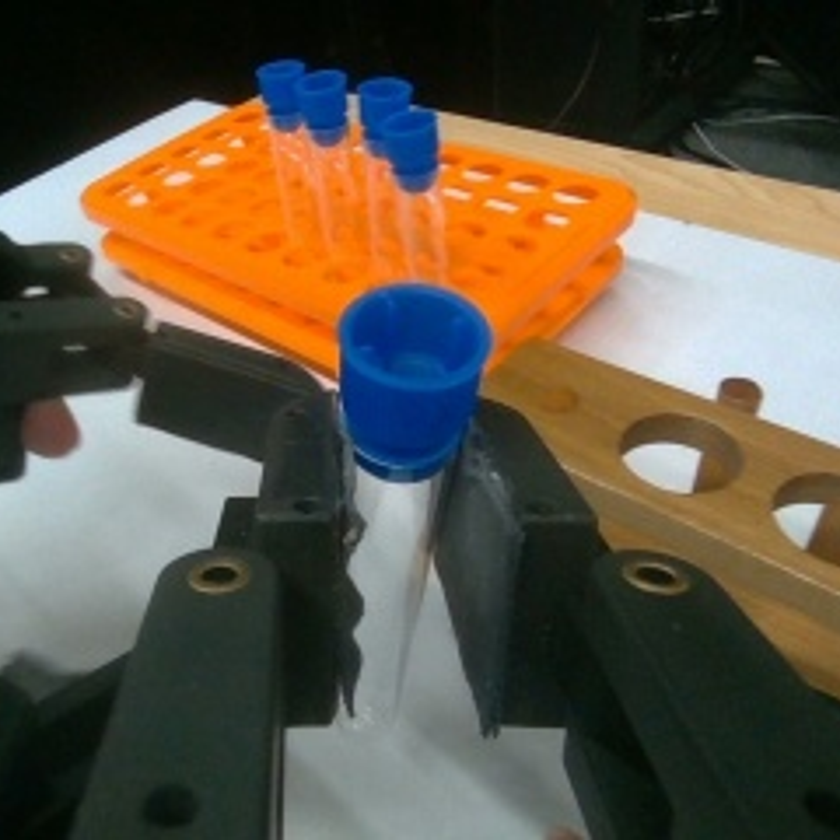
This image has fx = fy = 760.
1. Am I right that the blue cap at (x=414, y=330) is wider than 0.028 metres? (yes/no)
No.
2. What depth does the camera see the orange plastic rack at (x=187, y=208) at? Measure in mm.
356 millimetres.
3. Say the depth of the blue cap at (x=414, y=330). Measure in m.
0.073 metres.
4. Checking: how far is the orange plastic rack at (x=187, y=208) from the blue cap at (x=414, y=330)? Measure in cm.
30.5 centimetres.
